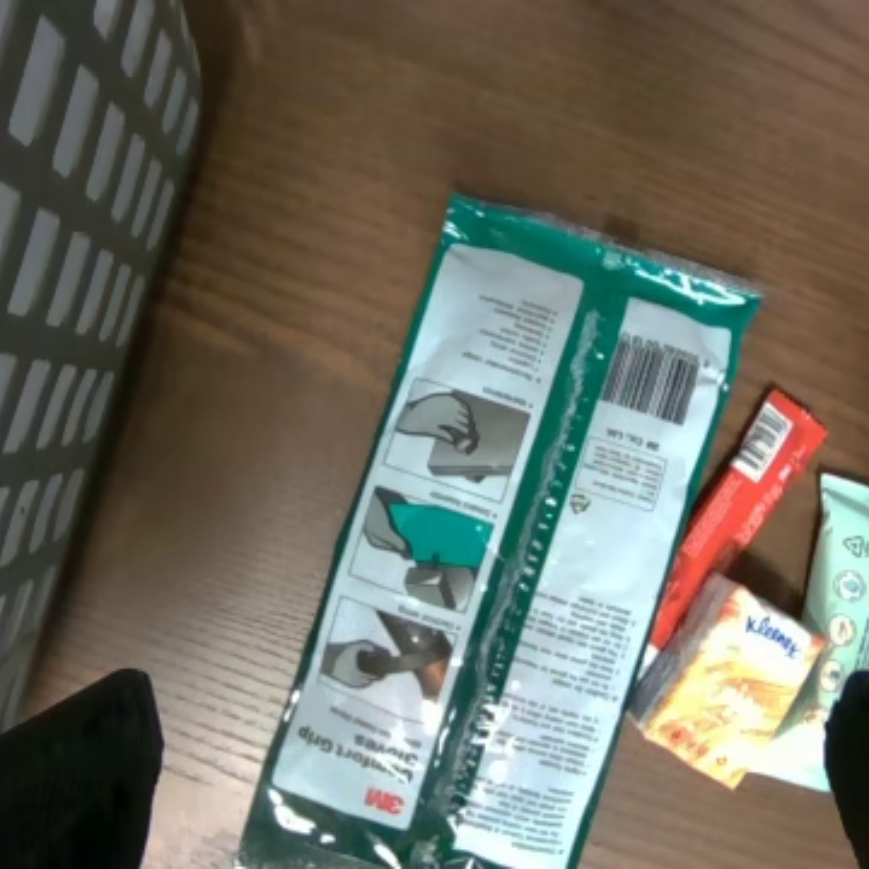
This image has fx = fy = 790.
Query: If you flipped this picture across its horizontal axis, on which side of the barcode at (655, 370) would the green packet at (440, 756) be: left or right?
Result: Left
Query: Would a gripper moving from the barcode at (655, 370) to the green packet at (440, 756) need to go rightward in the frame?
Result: No
